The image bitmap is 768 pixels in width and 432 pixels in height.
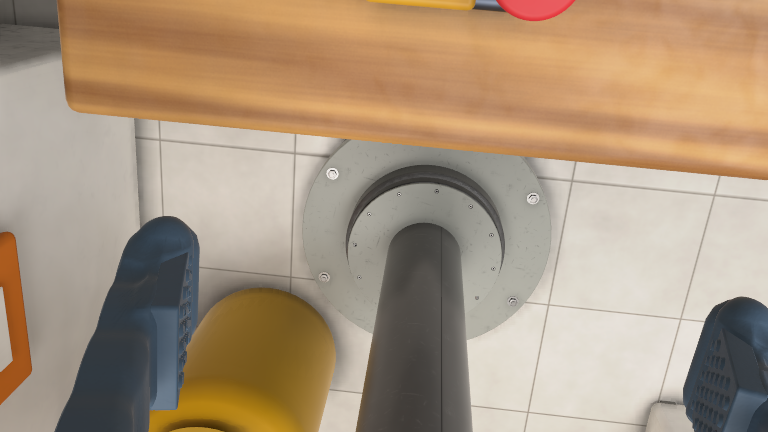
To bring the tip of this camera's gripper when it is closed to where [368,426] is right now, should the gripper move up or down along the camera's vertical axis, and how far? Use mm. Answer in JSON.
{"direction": "down", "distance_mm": 225}

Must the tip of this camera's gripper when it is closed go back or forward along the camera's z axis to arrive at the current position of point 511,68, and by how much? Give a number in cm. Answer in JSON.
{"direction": "forward", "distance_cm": 33.2}

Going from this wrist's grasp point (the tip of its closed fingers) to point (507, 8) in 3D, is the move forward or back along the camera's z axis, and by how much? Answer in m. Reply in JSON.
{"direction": "forward", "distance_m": 0.194}

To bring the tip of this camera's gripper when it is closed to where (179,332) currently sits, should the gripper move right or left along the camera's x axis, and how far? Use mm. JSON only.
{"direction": "left", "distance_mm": 57}

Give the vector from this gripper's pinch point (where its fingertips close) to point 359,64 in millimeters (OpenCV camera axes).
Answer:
(-34, -139, 340)

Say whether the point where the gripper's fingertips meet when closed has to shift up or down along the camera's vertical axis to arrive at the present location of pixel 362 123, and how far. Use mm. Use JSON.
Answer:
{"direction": "up", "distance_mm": 96}

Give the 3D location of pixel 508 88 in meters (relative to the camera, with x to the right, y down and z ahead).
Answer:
(0.094, -0.096, 0.512)

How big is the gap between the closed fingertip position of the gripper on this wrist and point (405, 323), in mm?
829

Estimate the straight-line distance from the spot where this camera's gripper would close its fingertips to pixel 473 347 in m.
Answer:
1.48

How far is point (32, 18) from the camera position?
4.645ft

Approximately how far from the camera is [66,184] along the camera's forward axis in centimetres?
121.0

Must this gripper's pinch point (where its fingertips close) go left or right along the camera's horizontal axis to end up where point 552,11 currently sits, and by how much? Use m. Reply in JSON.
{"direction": "right", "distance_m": 0.075}

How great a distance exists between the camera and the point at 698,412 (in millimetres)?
156

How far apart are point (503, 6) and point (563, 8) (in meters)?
0.03

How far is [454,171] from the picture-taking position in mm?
1405

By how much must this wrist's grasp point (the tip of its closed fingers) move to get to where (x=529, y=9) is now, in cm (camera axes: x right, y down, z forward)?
(6.3, -13.6, 19.2)

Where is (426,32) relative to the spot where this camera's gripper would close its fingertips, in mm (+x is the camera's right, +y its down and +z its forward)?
(16, -160, 327)

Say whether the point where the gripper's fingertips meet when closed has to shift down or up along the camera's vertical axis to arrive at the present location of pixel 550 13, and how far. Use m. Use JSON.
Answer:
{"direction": "up", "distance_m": 0.133}
